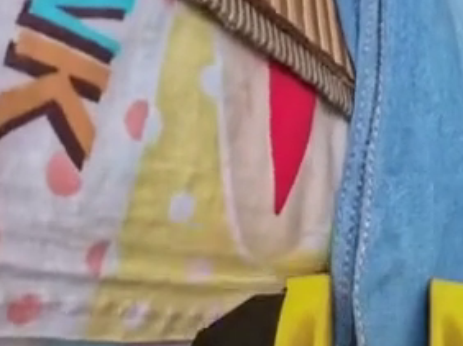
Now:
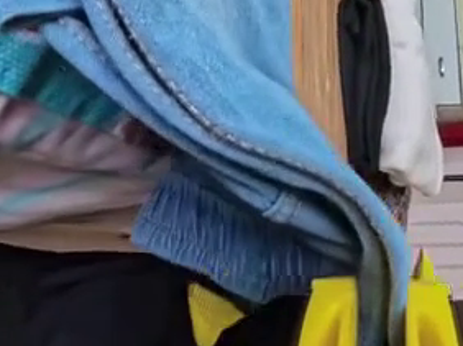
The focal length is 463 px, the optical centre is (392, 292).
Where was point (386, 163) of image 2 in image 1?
out of view
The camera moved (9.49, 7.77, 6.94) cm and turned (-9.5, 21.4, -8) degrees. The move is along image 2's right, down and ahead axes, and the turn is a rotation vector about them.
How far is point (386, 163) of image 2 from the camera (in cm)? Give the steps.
Match in image 1: out of view, so can't triangulate
Depth ≈ 88.1 cm
